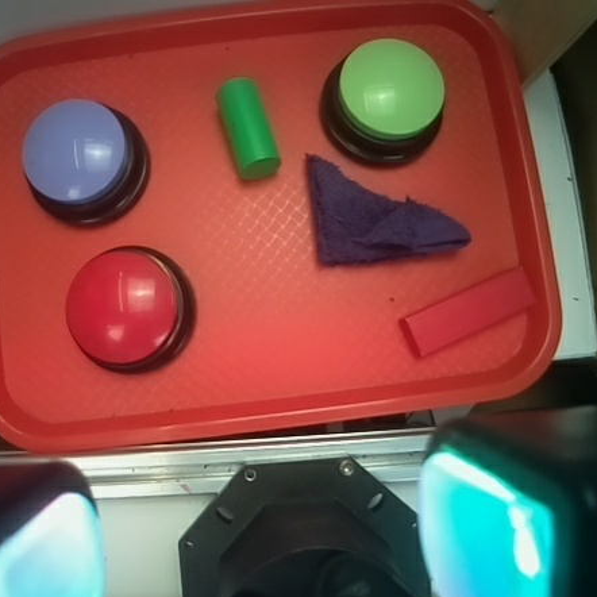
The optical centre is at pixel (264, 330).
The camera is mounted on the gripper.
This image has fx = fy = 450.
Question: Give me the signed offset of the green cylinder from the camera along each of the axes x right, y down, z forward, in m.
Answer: (-0.011, -0.139, 0.302)

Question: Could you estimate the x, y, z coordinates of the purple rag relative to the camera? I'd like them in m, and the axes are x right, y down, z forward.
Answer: (0.071, -0.079, 0.308)

